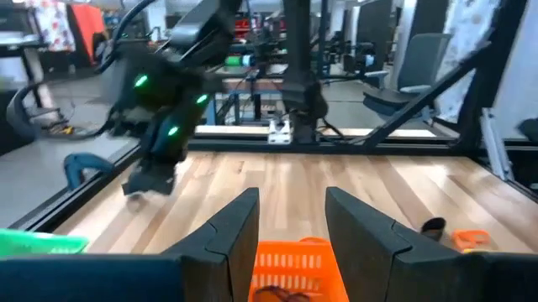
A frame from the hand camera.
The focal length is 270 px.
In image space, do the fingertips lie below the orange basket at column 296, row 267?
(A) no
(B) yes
A
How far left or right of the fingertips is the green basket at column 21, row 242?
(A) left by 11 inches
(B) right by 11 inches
A
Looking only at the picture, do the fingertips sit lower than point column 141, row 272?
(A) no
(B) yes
A
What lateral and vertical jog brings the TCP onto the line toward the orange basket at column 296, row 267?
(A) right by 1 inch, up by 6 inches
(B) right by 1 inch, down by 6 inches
B
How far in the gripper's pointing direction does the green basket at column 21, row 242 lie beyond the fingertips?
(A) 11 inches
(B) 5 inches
B
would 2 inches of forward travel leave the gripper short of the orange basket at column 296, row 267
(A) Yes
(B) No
A
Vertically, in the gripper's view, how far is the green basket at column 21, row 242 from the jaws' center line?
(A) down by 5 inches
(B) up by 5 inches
A
